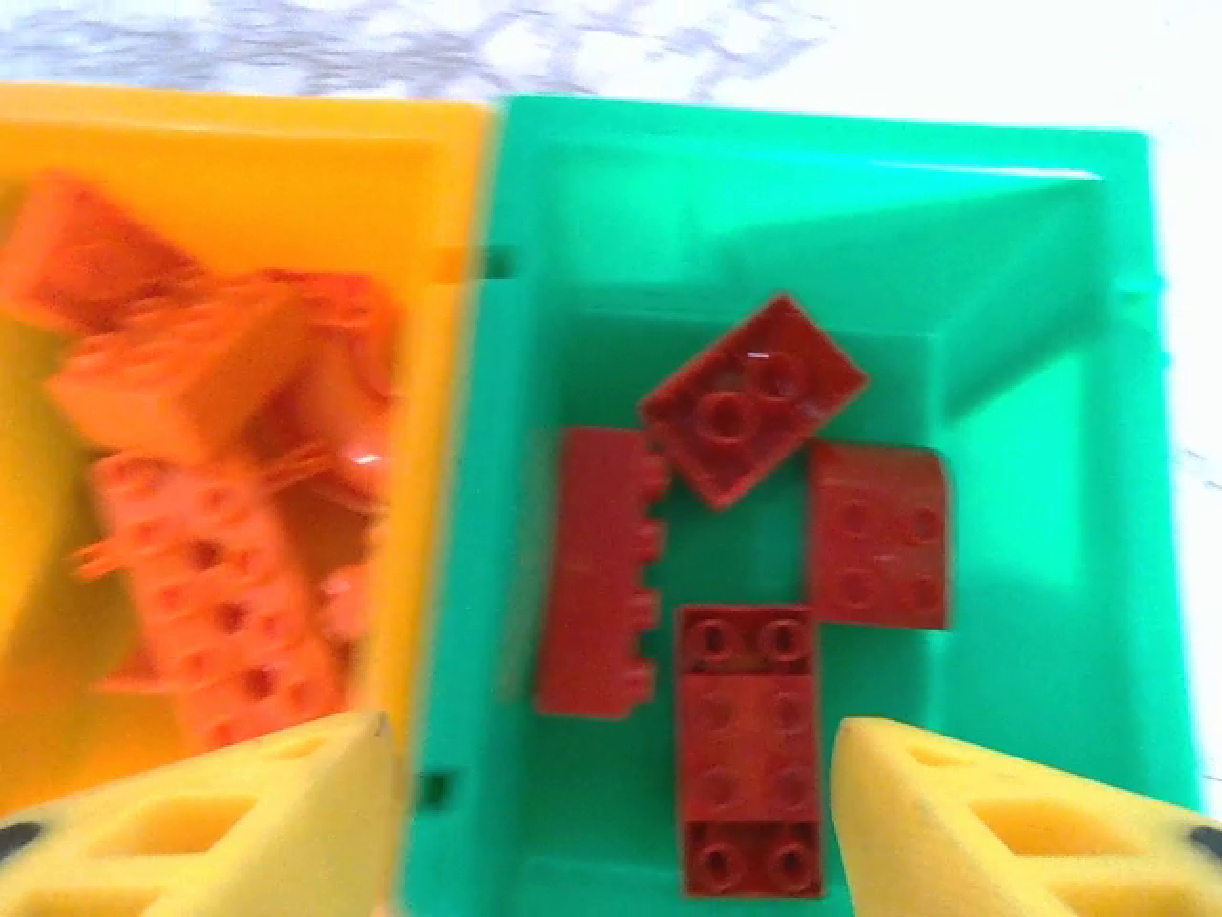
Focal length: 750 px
(1) what is distance of the small red studded plastic brick at 732,860 to the camera
(in millimeters)
Solution: 161mm.
(2) From this photo, how wide is the wide red lego at 881,497 in millimeters?
Solution: 32mm.
(3) Depth reading at the wide red lego at 881,497 in millimeters?
Solution: 182mm.
